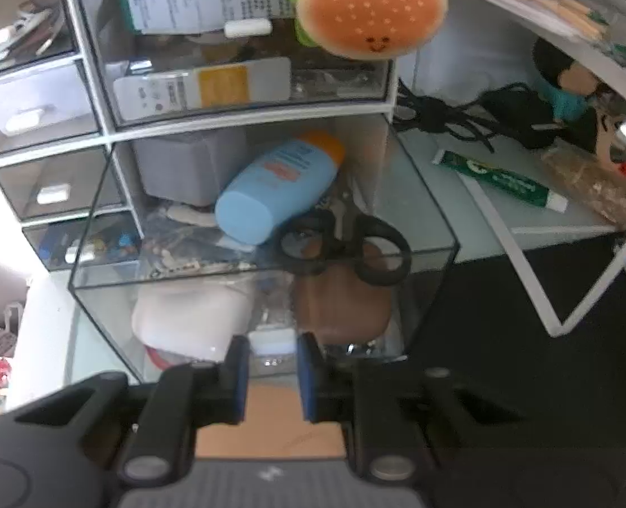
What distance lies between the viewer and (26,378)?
0.189 meters

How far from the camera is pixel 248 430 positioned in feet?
0.605

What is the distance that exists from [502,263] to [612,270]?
91 mm

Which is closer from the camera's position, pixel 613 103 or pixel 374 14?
pixel 374 14

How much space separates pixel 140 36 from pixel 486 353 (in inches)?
9.30

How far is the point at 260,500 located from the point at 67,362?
19.8 cm

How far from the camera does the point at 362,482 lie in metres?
0.058

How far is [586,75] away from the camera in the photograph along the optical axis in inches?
11.97

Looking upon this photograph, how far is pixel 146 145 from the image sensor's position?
191mm

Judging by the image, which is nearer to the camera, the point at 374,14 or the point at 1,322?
the point at 374,14

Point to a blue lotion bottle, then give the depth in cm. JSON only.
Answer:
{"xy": [273, 192], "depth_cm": 20.0}

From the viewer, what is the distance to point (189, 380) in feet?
0.290

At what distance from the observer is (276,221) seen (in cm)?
19.7

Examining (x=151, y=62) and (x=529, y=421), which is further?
(x=151, y=62)

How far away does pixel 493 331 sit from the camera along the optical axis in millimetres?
222

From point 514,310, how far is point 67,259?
0.902 feet

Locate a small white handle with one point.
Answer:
(272, 341)

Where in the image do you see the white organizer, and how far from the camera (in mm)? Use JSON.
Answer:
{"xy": [87, 35], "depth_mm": 142}

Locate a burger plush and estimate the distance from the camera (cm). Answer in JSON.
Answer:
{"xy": [373, 3], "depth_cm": 13.3}

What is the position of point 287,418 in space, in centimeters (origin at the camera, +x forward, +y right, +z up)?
(19.0, -1.1, -7.9)

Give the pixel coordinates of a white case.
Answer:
[189,321]

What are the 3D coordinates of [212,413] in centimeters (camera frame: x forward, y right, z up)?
(8.9, -2.2, -3.7)
